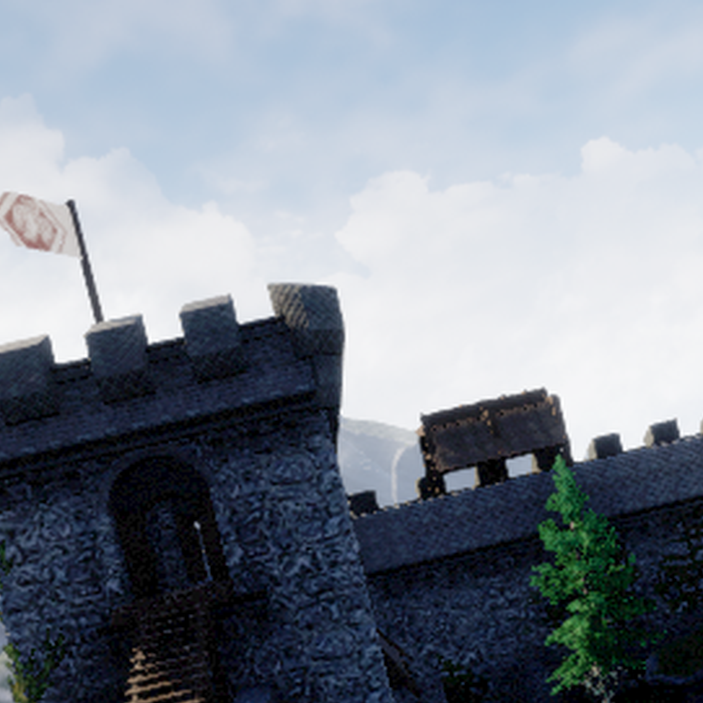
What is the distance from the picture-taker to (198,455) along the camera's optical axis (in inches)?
891

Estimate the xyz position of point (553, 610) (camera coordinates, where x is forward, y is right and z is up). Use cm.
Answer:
(3566, 912, -1176)

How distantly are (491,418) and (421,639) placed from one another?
10434 mm

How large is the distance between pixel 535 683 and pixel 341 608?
55.0 ft

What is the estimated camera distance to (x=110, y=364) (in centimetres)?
2200

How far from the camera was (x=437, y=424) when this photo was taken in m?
38.8

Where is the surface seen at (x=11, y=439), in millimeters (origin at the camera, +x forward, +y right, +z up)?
(22105, -8987, -2482)

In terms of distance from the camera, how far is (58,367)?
2250 cm

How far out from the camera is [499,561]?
3604 centimetres

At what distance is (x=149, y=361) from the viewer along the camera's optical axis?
73.8ft

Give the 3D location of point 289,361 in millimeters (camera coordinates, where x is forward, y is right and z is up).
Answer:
(22653, -1659, -454)

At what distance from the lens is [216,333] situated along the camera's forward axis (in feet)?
73.0

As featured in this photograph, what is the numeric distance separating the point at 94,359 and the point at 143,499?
4.17 metres

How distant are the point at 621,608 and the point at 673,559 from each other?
976 centimetres

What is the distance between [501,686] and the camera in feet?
115

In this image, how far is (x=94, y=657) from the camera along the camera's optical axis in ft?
70.7

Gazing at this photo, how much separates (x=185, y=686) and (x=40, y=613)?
14.4ft
